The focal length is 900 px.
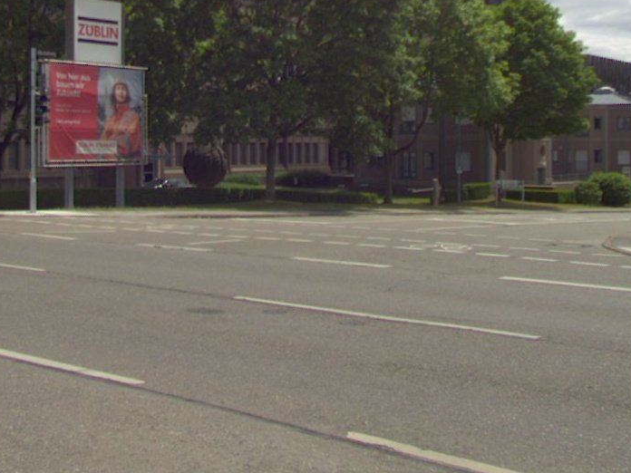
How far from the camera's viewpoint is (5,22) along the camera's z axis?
105 ft

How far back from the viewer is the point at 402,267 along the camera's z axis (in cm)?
1231

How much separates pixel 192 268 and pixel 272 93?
1960 centimetres

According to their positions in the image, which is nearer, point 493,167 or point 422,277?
point 422,277

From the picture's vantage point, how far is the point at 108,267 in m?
11.5

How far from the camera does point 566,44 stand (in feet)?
155

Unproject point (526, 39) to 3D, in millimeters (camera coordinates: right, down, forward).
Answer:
(10383, -9596, 46300)

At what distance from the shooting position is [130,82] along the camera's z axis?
2955cm

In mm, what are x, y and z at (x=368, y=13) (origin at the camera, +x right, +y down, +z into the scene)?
(1799, -7368, 30666)

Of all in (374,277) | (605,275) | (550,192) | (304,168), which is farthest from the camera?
(304,168)

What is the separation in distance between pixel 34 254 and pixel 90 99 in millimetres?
16134

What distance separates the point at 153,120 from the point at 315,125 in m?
6.19

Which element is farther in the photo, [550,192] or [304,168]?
[304,168]

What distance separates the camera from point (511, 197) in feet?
183

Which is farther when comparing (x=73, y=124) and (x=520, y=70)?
(x=520, y=70)

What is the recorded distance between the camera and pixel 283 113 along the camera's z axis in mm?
30254

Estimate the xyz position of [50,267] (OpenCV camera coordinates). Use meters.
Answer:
(-3.37, 0.41, 11.29)

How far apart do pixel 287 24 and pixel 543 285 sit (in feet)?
86.0

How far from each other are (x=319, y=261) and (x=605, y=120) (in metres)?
72.1

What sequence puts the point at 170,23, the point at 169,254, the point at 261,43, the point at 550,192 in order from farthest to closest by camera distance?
the point at 550,192 → the point at 170,23 → the point at 261,43 → the point at 169,254

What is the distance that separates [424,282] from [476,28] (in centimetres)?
2897

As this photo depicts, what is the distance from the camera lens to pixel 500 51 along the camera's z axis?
37909 millimetres

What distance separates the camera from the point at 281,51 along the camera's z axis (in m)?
29.7
